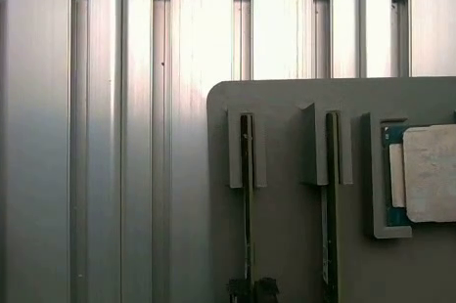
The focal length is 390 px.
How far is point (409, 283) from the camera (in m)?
0.18
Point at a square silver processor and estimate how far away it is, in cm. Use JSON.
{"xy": [449, 183], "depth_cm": 17.2}
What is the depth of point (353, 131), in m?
0.18
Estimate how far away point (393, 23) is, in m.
0.20
